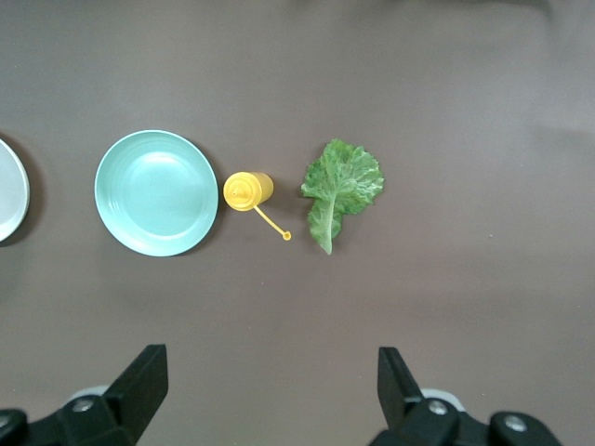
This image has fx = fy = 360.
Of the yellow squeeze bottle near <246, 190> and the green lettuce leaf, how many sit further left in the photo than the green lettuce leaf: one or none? One
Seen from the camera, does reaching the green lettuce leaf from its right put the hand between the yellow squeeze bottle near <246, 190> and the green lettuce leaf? No
